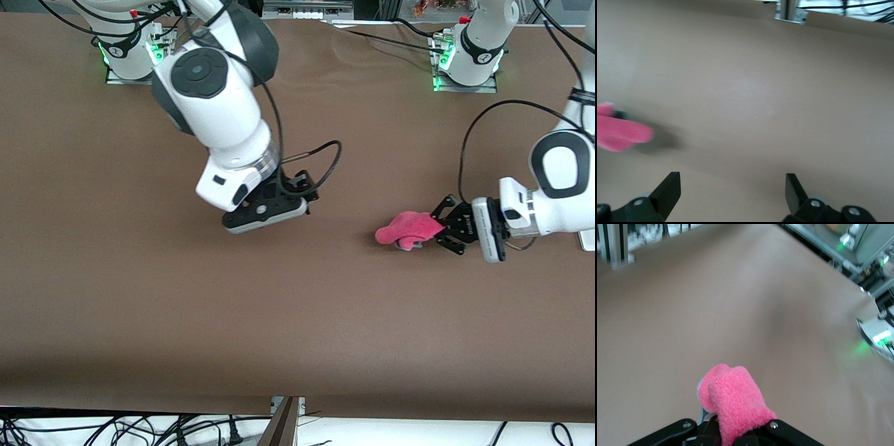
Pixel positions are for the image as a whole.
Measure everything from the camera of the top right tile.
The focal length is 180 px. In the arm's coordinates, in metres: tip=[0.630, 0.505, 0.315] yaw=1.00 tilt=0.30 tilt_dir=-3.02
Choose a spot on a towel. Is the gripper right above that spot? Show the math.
Towel: at (620, 131)
Where the gripper would land: (765, 147)
Gap right in the image ~ -0.332 m
Gap up in the image ~ 0.046 m
Image right, in the arm's axes = (cos(yaw), sin(yaw)) = (cos(1.00), sin(1.00)) = (0.540, 0.841)
Image up, in the arm's axes = (-sin(yaw), cos(yaw)) = (-0.841, 0.540)
Move = gap right * image right + gap up * image up = -0.332 * (0.540, 0.841) + 0.046 * (-0.841, 0.540) = (-0.218, -0.254) m
New position = tip + move = (0.630, 0.505) + (-0.218, -0.254) = (0.412, 0.251) m
Length of the move = sqrt((-0.218)**2 + (-0.254)**2) = 0.335 m
Lined up (within 0.02 m)? 0.335 >= 0.02, so no
